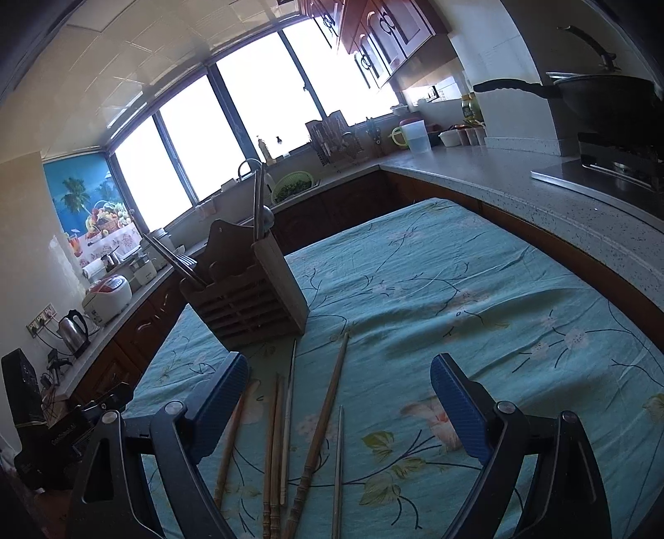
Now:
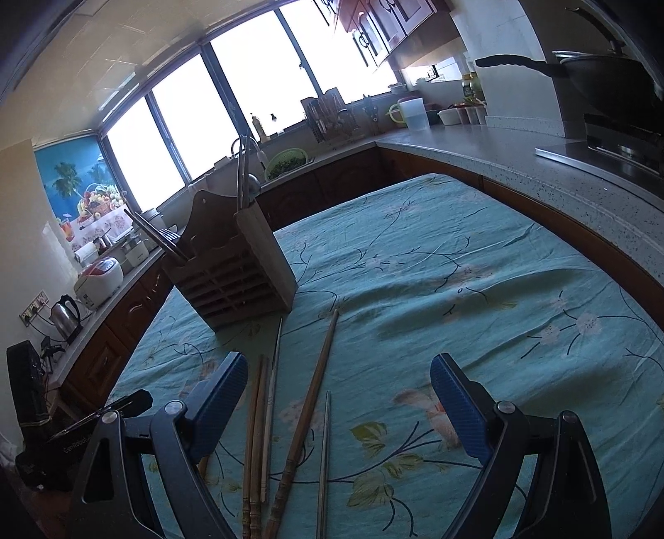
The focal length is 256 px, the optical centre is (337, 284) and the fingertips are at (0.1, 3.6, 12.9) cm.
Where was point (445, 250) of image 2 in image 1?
[446, 276]
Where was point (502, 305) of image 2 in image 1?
[496, 325]
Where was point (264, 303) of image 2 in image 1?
[278, 326]
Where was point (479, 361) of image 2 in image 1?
[474, 376]
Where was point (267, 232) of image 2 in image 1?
[281, 261]
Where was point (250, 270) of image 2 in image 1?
[265, 296]
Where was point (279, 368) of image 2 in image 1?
[294, 386]
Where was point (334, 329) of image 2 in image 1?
[344, 350]
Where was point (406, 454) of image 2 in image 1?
[411, 458]
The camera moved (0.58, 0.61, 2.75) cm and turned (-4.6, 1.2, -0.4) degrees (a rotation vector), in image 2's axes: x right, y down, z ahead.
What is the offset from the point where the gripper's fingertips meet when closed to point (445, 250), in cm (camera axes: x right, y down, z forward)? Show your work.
Match in image 1: (446, 276)
Lens distortion: small
Corrected for the turn = (446, 276) rotated by (4.6, -1.2, 0.4) degrees = (440, 256)
Disparity in y = 256 - 250 = 6 px, too small to triangulate
Depth by eye ≈ 29.1 cm
Right of the camera ≈ 13.2 cm
Down from the camera ≈ -4.1 cm
From the fingertips = (right, down, depth) - fingertips = (13.2, -4.1, 29.1) - (0.1, 3.6, 12.9) = (13.1, -7.7, 16.2) cm
Between the fingers? no
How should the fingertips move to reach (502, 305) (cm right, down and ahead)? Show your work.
Match in image 1: (496, 325)
Lens distortion: too large to triangulate
Depth by eye ≈ 19.4 cm
Right of the camera ≈ 14.8 cm
Down from the camera ≈ 1.9 cm
From the fingertips = (right, down, depth) - fingertips = (14.8, 1.9, 19.4) - (0.1, 3.6, 12.9) = (14.7, -1.7, 6.5) cm
Between the fingers? no
